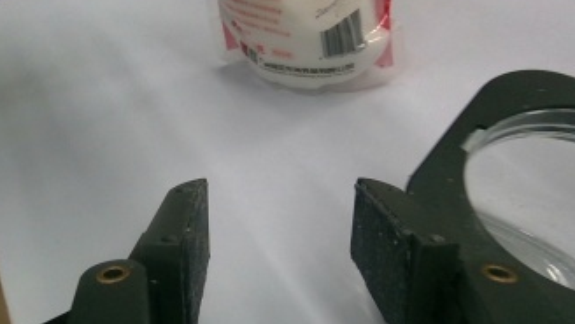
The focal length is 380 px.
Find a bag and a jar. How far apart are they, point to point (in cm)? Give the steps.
Bag: at (302, 28), depth: about 18.7 cm
Jar: at (546, 191), depth: about 17.9 cm
Difference in the image plane: about 14.0 cm
Depth difference = 18.7 - 17.9 = 0.8 cm
Straight-line distance = sqrt(difference in the image plane^2 + depth difference^2) = sqrt(14.0^2 + 0.8^2) = 14.0 cm
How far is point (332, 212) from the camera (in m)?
0.195
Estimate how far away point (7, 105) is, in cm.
30.3
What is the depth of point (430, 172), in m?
0.103
